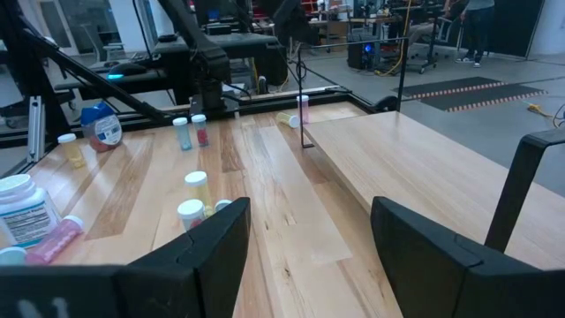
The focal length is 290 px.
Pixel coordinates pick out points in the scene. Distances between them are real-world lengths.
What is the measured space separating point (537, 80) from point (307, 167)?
4.813 metres

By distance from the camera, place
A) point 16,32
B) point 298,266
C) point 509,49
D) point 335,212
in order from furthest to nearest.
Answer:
point 509,49 > point 16,32 > point 335,212 > point 298,266

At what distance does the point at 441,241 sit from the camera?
0.068m

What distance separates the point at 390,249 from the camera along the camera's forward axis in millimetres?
89

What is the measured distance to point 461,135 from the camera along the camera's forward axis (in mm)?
2510

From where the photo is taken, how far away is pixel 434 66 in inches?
186.05

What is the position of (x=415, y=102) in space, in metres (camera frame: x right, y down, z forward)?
(1.583, -0.715, 3.462)

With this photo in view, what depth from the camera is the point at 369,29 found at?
4.656 metres

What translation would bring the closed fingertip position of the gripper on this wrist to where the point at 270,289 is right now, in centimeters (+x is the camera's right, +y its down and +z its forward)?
(-2.5, 10.6, 16.5)

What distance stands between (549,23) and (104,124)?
618.6cm

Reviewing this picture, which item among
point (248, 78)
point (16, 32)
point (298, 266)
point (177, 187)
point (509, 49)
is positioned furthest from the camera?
point (509, 49)

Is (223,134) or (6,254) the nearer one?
(6,254)

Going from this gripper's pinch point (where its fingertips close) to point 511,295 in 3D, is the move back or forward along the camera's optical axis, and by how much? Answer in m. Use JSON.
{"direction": "back", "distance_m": 0.063}

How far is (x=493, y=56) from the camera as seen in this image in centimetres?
496.1

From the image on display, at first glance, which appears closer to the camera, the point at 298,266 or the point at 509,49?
the point at 298,266

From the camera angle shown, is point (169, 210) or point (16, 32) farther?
point (16, 32)

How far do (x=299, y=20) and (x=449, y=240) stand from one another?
0.539 m

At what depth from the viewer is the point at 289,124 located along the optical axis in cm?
65.2

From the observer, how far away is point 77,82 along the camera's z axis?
69.1cm

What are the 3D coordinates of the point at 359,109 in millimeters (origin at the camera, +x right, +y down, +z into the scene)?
(190, -132, 730)

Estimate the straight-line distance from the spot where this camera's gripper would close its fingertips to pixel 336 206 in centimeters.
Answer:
28.2

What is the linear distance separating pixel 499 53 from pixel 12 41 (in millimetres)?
6229

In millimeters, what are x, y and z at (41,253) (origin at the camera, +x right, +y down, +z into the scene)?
(-281, 107, 324)

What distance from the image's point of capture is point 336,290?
26.8 cm

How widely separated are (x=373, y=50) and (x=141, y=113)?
4.634 m

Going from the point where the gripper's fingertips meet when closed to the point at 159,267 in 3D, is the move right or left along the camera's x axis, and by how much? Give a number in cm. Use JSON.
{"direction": "left", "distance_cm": 3.6}

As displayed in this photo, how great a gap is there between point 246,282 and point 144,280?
26.3 cm
